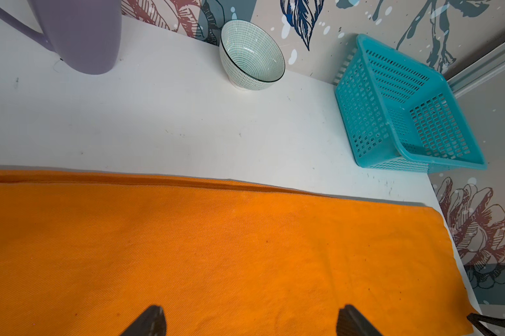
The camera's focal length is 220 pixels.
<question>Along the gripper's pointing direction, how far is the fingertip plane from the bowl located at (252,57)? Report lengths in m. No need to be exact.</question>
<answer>0.38 meters</answer>
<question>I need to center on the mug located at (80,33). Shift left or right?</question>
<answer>left</answer>
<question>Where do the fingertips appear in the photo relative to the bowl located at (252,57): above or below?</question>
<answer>below</answer>
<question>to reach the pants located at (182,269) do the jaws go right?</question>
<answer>no</answer>
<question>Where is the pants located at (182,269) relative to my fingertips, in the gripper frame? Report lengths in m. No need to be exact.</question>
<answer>left: 0.08 meters, down: 0.09 meters and forward: 0.11 meters</answer>
